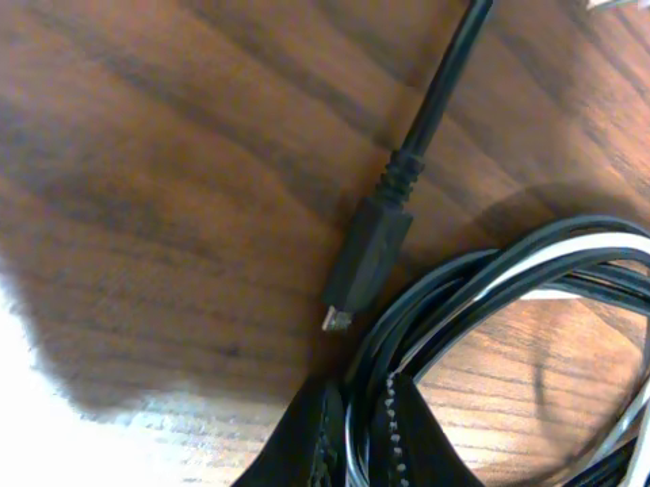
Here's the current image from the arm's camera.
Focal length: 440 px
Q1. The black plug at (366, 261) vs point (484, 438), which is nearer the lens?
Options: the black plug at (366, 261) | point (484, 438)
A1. the black plug at (366, 261)

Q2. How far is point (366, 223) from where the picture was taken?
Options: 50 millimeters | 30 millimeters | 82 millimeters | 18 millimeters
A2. 82 millimeters

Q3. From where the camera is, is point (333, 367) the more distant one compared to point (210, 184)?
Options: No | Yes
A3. Yes

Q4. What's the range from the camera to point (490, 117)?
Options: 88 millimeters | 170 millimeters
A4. 88 millimeters

